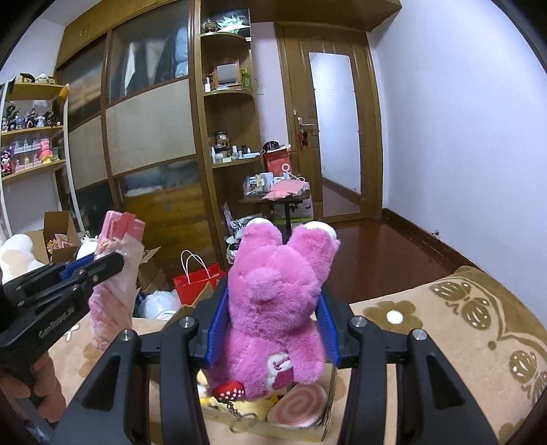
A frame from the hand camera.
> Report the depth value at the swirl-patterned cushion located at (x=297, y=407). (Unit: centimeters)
about 17.2 cm
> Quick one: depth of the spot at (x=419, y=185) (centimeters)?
about 135.5 cm
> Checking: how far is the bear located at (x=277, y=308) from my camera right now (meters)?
about 0.087 m
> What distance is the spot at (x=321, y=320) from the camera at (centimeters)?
about 9.1 cm
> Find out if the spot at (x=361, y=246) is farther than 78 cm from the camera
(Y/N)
Y
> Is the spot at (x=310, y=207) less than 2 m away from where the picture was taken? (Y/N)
Y
